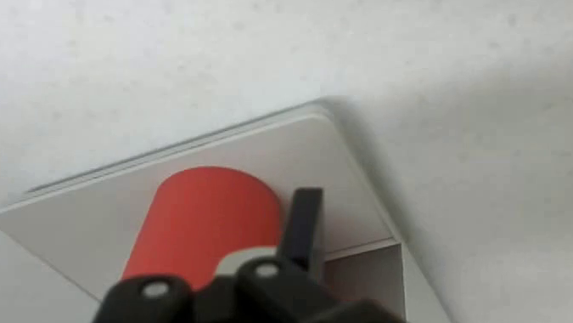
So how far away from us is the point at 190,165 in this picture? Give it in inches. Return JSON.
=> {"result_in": 11.4}
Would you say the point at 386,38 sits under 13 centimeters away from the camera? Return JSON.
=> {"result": false}
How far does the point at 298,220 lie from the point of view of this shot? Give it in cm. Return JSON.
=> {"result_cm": 13.9}
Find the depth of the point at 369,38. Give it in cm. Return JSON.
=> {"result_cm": 25.6}
